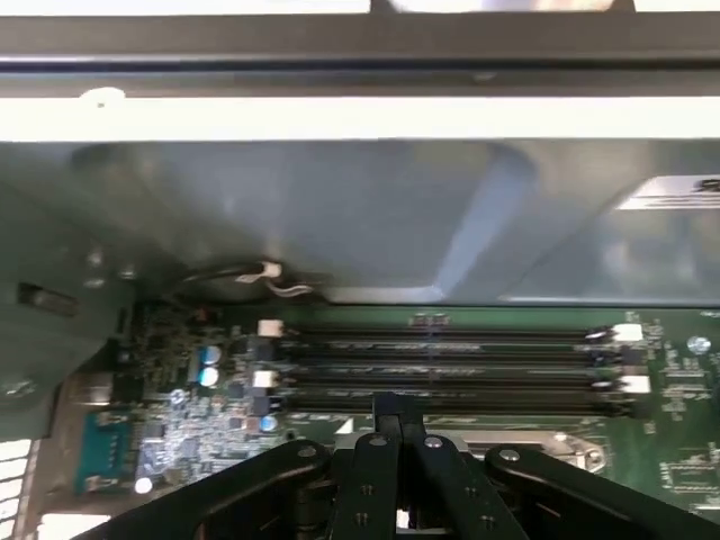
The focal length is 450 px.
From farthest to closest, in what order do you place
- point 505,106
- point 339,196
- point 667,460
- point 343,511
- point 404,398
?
point 667,460
point 404,398
point 339,196
point 343,511
point 505,106

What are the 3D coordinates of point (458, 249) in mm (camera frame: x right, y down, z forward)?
(30, -8, 139)

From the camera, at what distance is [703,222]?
10.9 cm

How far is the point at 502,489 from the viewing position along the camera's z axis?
0.337 feet

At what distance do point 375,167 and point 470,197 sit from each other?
0.027 metres

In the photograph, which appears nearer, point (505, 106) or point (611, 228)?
point (505, 106)

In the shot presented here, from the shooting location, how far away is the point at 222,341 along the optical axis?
0.652 feet

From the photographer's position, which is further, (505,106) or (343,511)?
(343,511)

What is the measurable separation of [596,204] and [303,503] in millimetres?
96

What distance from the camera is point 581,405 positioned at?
186 millimetres

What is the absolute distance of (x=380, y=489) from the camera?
9.0 centimetres

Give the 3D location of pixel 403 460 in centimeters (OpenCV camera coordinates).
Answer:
(1.1, 5.0, 11.8)

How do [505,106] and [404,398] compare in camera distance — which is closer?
[505,106]

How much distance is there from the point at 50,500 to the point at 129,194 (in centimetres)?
13.1

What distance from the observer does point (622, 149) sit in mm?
77

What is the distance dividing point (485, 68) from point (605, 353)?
0.164 meters

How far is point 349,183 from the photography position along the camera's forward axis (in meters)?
0.100

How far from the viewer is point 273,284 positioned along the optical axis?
6.97 inches

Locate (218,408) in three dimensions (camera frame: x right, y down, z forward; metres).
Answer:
(-0.061, 0.058, 0.191)

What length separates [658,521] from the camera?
0.254 feet

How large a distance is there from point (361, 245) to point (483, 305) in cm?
8.2

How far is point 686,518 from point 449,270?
98 millimetres

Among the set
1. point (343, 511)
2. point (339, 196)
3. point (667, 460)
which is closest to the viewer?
point (343, 511)
